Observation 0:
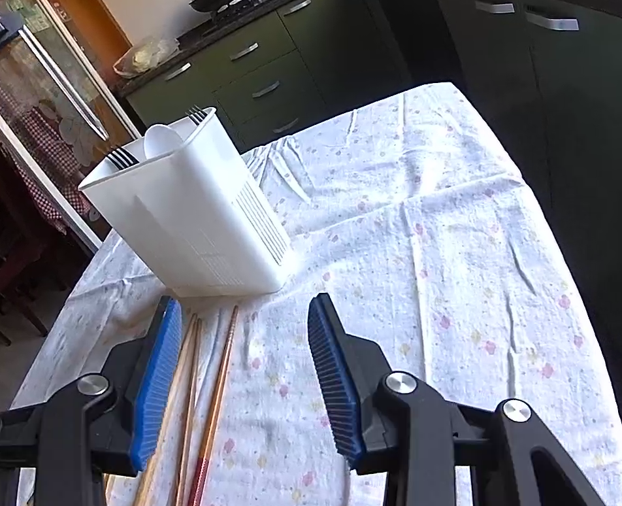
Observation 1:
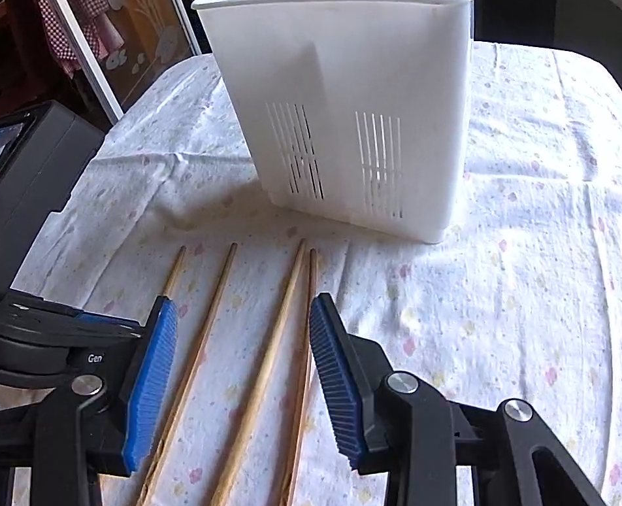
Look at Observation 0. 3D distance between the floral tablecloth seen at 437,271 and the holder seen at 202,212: 18.1 cm.
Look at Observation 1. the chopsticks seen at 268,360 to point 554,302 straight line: 17.3 cm.
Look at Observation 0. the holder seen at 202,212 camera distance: 29.0 cm.
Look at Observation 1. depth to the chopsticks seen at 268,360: 21.8 cm.
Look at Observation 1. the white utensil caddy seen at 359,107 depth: 18.8 cm.
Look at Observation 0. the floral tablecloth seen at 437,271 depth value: 29.1 cm.
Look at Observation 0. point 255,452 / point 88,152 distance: 150.8 cm.
